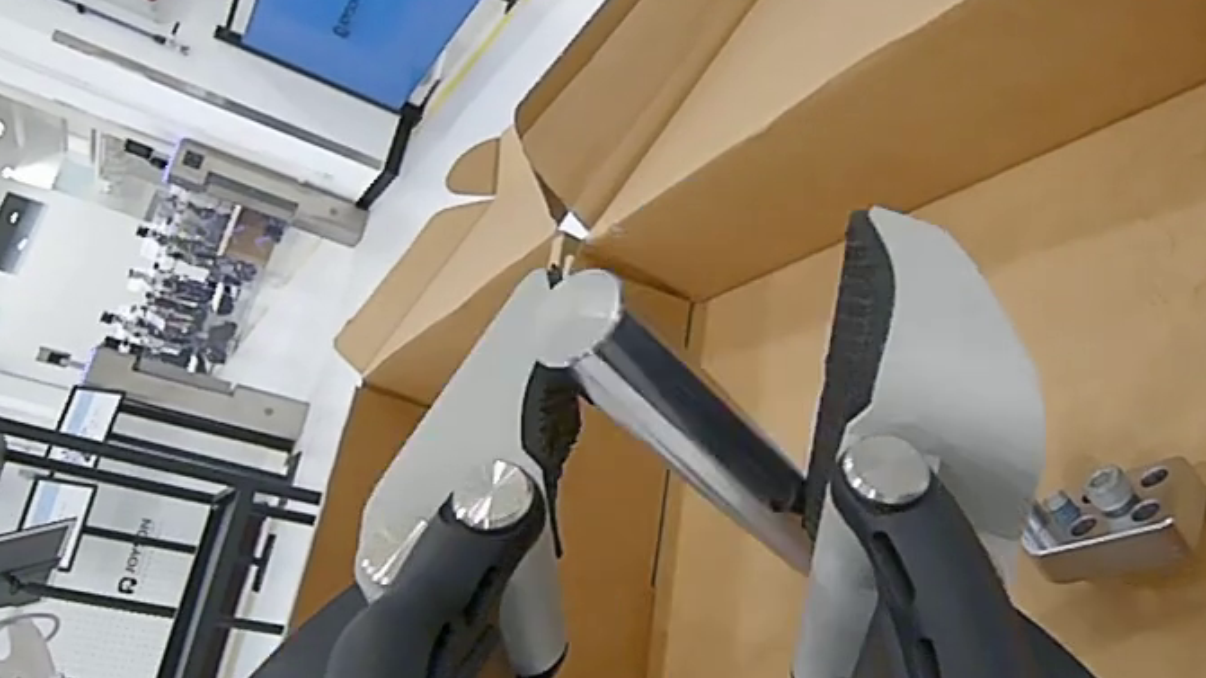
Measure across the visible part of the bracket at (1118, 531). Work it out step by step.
Actual size ≈ 2.5 cm
Edge pixels: (1111, 466), (1124, 576)
Size in the image = √((1124 − 1111)² + (576 − 466)²) = 111 px
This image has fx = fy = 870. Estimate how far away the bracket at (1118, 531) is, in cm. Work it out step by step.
Distance from the camera = focal length × actual size / size in the image = 870 × 2.5 / 111 = 19.6 cm
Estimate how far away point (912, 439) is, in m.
0.09
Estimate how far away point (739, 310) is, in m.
0.38
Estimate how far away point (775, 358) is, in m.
0.35
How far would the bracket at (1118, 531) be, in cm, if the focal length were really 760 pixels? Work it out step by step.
Distance from the camera = focal length × actual size / size in the image = 760 × 2.5 / 111 = 17.1 cm
